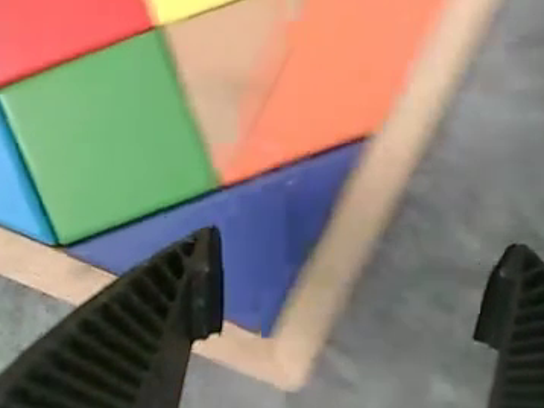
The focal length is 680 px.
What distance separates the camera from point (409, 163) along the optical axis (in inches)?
5.83

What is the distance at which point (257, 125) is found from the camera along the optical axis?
0.144 m

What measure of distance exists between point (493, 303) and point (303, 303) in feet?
0.167

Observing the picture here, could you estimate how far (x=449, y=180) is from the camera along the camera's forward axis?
15.8cm

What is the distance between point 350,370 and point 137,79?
0.085m

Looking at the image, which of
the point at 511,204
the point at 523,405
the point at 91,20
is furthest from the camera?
the point at 511,204

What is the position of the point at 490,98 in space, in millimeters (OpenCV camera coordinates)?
(50, -24, 154)

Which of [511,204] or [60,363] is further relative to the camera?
[511,204]

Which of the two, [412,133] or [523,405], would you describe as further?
[412,133]

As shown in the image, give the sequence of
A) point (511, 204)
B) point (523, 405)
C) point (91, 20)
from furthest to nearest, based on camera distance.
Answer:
point (511, 204) → point (91, 20) → point (523, 405)

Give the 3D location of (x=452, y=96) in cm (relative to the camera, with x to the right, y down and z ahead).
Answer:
(4.1, -2.4, 15.4)

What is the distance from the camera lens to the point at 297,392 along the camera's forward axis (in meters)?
0.168

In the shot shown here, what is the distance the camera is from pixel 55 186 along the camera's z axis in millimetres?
144

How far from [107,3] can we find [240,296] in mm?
69

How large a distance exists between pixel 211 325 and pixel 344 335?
53 millimetres

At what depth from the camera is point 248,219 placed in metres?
0.150

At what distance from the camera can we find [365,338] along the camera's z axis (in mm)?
166

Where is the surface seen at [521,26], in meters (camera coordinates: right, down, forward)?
(0.056, -0.040, 0.151)

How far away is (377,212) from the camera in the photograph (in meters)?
0.150

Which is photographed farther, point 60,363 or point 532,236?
point 532,236

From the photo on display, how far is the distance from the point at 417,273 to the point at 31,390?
0.098m

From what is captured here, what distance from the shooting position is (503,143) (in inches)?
6.18

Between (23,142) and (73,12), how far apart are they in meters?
0.029
